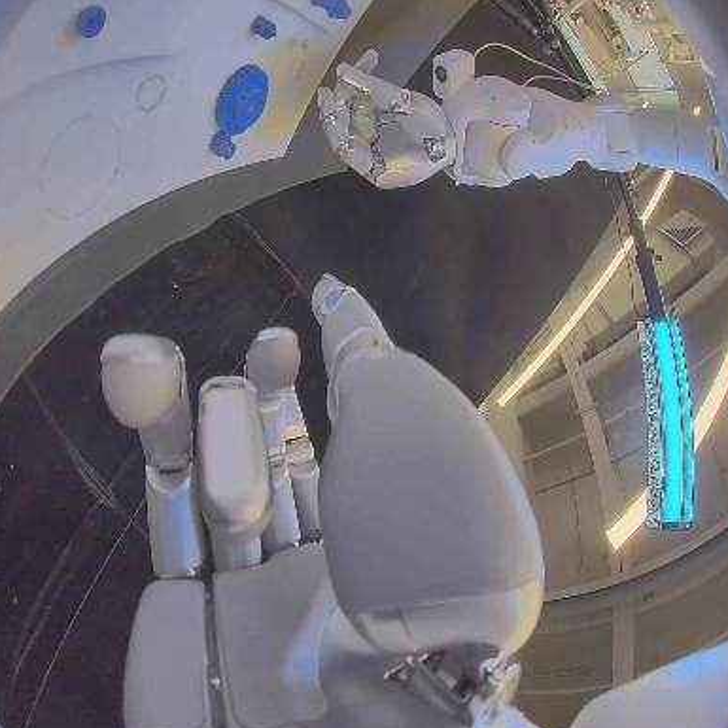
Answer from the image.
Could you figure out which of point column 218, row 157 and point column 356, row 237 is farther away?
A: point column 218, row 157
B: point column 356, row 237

B: point column 356, row 237

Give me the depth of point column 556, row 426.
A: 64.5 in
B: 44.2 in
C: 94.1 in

C: 94.1 in

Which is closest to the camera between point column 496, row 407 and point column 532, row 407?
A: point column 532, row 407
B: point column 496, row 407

B: point column 496, row 407

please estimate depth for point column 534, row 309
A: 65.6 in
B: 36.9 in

B: 36.9 in

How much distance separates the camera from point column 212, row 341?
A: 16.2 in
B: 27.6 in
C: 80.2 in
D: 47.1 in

B: 27.6 in

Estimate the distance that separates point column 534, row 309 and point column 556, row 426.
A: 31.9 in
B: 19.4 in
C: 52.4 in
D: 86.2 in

D: 86.2 in

